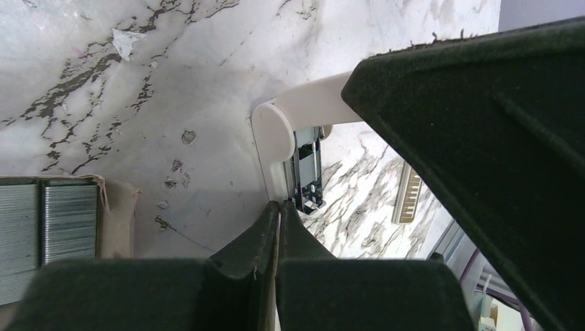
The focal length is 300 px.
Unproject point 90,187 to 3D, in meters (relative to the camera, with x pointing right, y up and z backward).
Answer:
(-0.063, -0.006, -0.090)

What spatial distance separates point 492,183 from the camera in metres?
0.065

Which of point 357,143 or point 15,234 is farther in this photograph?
point 357,143

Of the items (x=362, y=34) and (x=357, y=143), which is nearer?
(x=362, y=34)

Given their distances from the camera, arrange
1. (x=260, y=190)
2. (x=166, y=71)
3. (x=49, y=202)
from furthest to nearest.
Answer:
(x=260, y=190)
(x=166, y=71)
(x=49, y=202)

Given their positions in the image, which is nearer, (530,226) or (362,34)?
(530,226)

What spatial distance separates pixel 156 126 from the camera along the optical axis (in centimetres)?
10.7

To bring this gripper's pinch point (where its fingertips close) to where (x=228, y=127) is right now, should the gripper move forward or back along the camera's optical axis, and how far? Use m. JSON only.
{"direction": "back", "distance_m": 0.022}

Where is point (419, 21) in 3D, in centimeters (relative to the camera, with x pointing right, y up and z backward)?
(8.9, 10.6, -21.4)

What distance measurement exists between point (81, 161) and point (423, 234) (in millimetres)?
319

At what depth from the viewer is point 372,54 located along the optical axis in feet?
0.606

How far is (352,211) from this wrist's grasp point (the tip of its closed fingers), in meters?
0.079

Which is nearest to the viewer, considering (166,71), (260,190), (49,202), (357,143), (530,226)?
(530,226)

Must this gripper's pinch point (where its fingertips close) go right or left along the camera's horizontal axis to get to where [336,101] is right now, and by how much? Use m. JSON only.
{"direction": "right", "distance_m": 0.021}

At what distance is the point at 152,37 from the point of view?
0.099 m

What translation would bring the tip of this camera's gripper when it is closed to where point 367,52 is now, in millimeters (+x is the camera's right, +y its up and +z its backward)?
(51, 90, -32)

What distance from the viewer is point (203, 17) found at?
0.109 m

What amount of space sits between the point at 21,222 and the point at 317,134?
0.104 metres

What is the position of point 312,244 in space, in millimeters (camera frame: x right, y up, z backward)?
(5, -22, -89)

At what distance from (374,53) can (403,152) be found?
13.2cm

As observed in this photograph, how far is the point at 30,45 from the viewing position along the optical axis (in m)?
0.079

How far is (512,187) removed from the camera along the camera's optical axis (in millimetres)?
62

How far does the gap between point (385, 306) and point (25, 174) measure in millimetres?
103

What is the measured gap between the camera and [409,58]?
6.8cm

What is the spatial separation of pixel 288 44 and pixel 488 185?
4.18 inches

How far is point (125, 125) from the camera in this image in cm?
10.0

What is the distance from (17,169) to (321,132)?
107 mm
